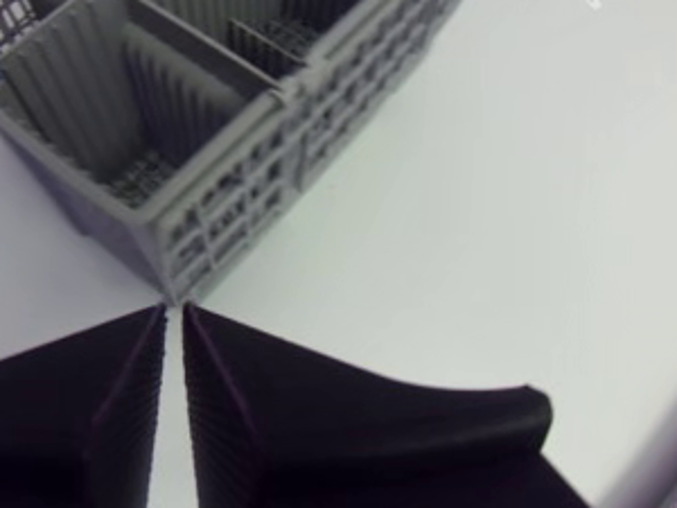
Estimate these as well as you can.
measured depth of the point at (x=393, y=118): 0.274 metres
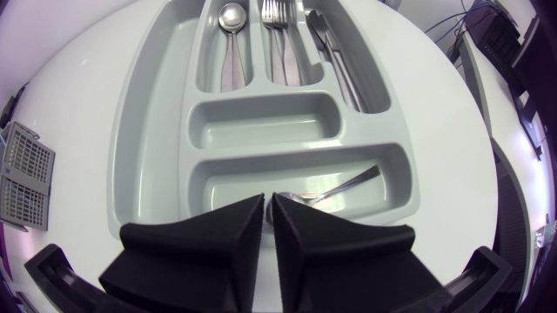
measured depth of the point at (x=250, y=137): 0.183 metres
